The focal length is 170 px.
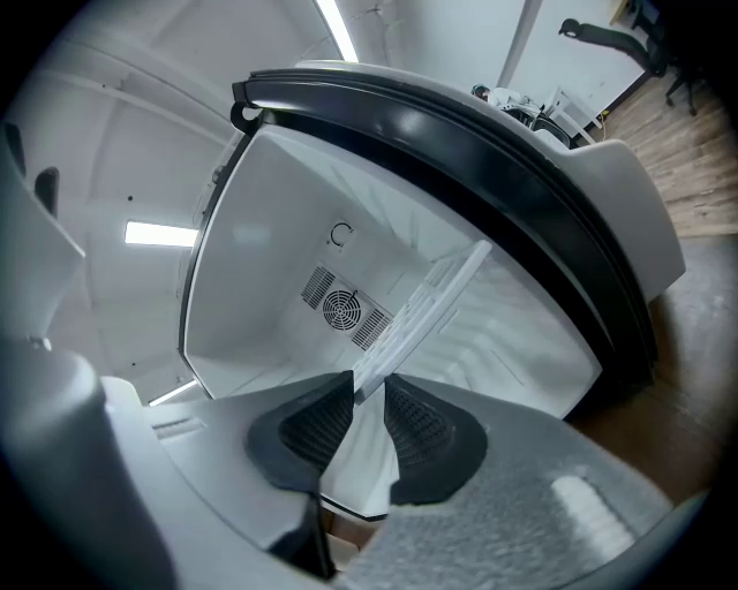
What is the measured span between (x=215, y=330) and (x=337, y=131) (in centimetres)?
32.3

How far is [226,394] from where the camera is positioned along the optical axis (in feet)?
0.676

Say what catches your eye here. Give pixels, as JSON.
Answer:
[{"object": "shelf", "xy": [429, 302]}]

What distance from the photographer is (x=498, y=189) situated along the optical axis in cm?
6.2

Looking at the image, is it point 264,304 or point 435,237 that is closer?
point 435,237

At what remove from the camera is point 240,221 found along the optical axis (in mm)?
174

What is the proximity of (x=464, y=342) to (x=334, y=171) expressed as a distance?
0.322 meters

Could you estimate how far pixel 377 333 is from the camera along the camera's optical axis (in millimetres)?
326

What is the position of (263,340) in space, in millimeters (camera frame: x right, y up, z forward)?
(-234, -109, 338)

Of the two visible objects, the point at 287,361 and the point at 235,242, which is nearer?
the point at 235,242

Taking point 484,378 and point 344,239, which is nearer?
point 484,378

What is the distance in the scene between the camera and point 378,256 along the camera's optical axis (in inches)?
12.16

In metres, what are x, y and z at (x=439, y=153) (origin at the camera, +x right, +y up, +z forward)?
(0.033, 0.065, 0.067)

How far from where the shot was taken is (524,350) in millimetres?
169

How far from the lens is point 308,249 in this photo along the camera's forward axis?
324 millimetres

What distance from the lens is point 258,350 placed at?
312 millimetres

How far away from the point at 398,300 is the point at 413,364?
0.423 feet

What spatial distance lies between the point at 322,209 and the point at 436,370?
35.8cm
